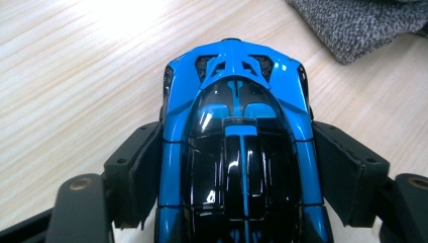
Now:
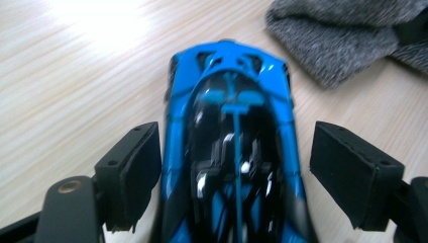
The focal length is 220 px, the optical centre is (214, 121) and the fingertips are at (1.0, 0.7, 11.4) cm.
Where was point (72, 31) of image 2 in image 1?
[76, 11]
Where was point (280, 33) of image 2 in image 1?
[298, 2]
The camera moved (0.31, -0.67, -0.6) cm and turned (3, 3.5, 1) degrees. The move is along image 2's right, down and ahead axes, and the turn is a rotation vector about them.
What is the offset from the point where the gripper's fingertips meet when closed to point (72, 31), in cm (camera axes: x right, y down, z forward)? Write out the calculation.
Same point in image 1: (76, 11)
Lens distortion: too large to triangulate
Depth by eye: about 15.6 cm
Right of the camera = (x - centre x) * depth / focal length = (72 - 214) * 15.6 / 220 = -10.1 cm
Down from the camera = (y - centre y) * depth / focal length = (31 - 121) * 15.6 / 220 = -6.4 cm
From the fingertips = (right, down, depth) - fingertips = (-10.1, -6.4, 15.6) - (1.0, 0.7, 11.4) = (-11.1, -7.1, 4.2) cm
Would closing now pinch that exact spot? no
